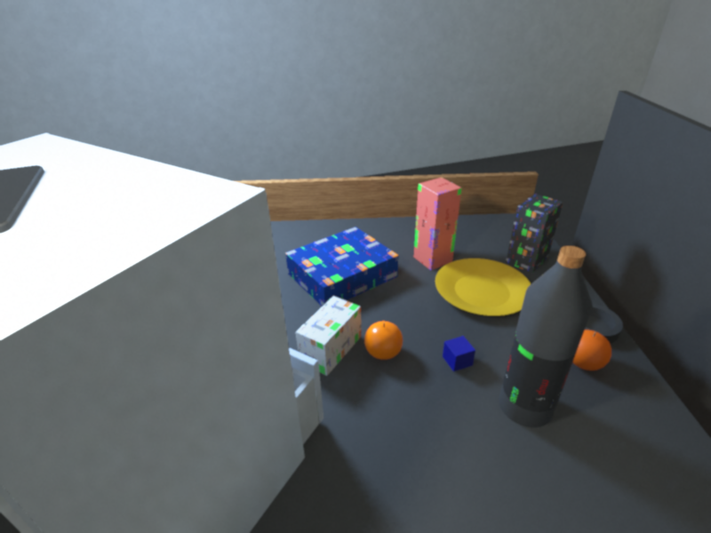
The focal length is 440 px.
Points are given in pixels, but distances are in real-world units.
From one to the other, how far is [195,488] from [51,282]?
27.3 centimetres

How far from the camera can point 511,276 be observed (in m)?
1.03

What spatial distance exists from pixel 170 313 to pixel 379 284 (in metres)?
0.71

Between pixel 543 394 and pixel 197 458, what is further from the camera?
pixel 543 394

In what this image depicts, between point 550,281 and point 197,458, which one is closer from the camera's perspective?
point 197,458

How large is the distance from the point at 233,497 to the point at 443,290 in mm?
623

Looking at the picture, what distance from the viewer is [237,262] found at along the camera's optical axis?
0.42 meters

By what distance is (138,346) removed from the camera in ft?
1.13

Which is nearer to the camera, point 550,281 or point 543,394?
point 550,281

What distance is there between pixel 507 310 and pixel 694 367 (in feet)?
1.33

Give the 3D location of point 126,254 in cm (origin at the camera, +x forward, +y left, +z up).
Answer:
(33.3, 17.4, 0.9)

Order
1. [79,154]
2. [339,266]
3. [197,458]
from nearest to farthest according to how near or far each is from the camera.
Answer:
[197,458], [79,154], [339,266]

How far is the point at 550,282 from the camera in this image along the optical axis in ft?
1.94

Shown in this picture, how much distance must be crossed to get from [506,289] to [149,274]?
2.769ft

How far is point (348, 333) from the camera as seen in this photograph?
842 mm

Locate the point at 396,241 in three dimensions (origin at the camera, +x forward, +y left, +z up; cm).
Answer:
(120.4, -11.3, 6.9)

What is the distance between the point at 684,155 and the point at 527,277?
406 mm

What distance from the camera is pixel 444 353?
0.83 m

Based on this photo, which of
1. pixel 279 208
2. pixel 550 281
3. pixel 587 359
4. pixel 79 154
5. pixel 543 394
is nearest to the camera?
pixel 79 154

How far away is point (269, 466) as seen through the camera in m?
0.59

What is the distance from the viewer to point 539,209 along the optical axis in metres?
1.01

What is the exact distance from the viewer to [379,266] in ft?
3.31

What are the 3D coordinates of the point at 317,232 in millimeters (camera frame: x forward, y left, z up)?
(1253, 108, 98)
